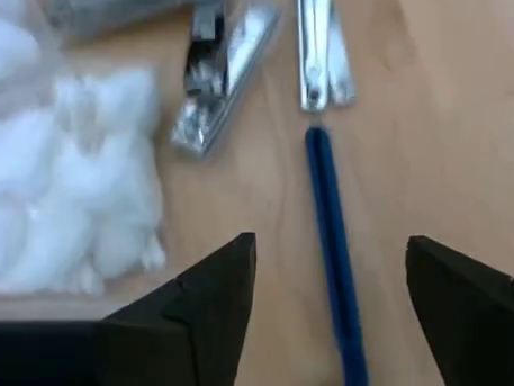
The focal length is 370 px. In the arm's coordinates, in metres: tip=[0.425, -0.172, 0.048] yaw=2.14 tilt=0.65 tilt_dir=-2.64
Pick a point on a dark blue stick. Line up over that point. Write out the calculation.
Dark blue stick: at (332, 245)
Going straight down, the gripper lands at: (315, 259)
Error right in the image: about 0.006 m
Error up in the image: about 0.004 m
Image right, in the arm's axes = (cos(yaw), sin(yaw)) = (cos(2.14), sin(2.14)) = (-0.539, 0.842)
Image up, in the arm's axes = (-sin(yaw), cos(yaw)) = (-0.842, -0.539)
Move = error right * image right + error up * image up = 0.006 * (-0.539, 0.842) + 0.004 * (-0.842, -0.539) = (-0.007, 0.003) m
Target = tip + move = (0.425, -0.172) + (-0.007, 0.003) = (0.418, -0.169) m
Length of the move = sqrt((-0.007)^2 + 0.003^2) = 0.008 m
Lined up already (within 0.02 m)? 0.008 < 0.02, so yes
